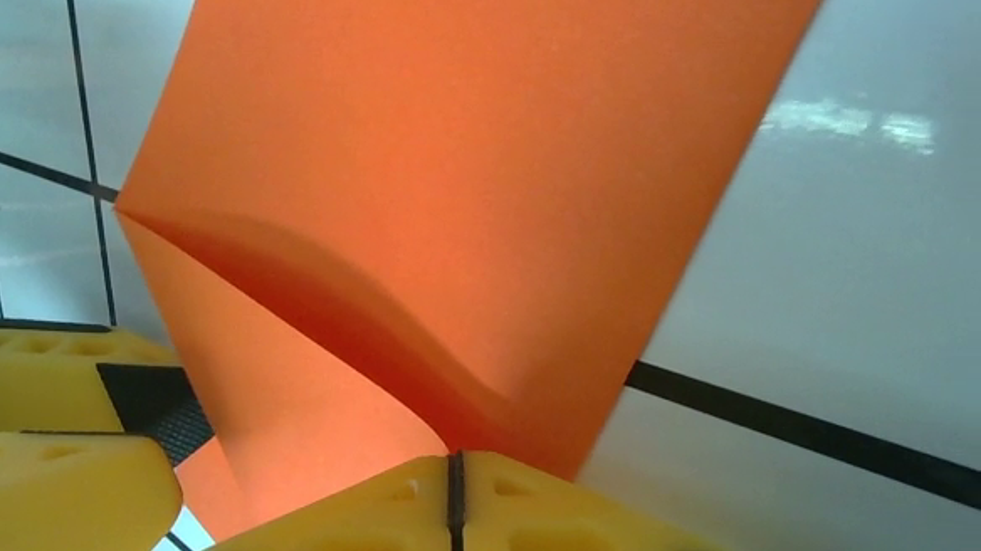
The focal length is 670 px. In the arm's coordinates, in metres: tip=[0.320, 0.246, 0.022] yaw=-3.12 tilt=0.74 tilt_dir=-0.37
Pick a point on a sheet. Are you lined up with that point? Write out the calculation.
Sheet: at (494, 86)
Where the gripper would land if lowered straight down: (504, 458)
Offset right in the image ≈ 0.000 m
Offset up in the image ≈ 0.055 m
Image right, in the arm's axes = (cos(yaw), sin(yaw)) = (cos(-3.12), sin(-3.12)) = (-1.000, -0.022)
Image up, in the arm's axes = (-sin(yaw), cos(yaw)) = (0.022, -1.000)
Move = offset right × image right + offset up × image up = 0.000 × (-1.000, -0.022) + 0.055 × (0.022, -1.000) = (0.001, -0.055) m
Target = tip + move = (0.320, 0.246) + (0.001, -0.055) = (0.321, 0.191) m
Length of the move = √(0.001² + (-0.055)²) = 0.055 m
Lined up (within 0.02 m)? 0.055 ≥ 0.02, so no
